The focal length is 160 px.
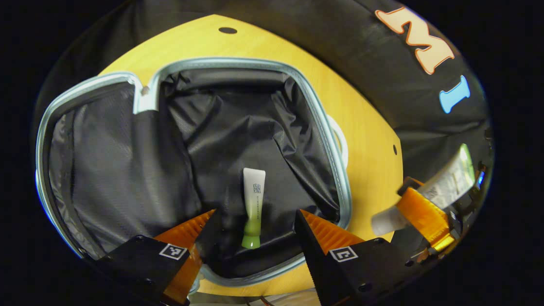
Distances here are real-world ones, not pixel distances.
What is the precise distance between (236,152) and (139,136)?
5.23 inches

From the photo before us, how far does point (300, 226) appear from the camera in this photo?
4.85 inches

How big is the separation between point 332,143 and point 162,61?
0.35 m

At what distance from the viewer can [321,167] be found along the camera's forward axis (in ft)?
0.75

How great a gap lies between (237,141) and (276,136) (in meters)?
0.07

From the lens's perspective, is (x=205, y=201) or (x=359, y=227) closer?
(x=205, y=201)

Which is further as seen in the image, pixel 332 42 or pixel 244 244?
pixel 332 42

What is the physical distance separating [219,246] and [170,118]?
205 mm

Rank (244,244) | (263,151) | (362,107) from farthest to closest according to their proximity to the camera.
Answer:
(362,107)
(263,151)
(244,244)

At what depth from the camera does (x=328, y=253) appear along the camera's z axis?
0.07m

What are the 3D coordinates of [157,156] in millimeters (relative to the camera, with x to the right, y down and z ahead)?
(-106, 4, 116)

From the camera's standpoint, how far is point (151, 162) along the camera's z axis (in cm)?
11.1

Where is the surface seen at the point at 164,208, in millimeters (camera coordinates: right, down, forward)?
(-96, 58, 108)

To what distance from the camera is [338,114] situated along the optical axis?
375 mm

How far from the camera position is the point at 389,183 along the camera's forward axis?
1.548 feet

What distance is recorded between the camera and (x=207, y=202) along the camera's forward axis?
17.8cm

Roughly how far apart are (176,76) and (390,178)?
729mm

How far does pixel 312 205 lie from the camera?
0.25 metres

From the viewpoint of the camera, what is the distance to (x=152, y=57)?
18.3cm

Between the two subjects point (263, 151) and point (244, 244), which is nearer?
point (244, 244)

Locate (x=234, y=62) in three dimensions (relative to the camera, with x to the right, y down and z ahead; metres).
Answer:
(-0.049, -0.143, 0.178)

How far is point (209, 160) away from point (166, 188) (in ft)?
0.27

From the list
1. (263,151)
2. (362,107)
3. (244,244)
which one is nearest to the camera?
(244,244)
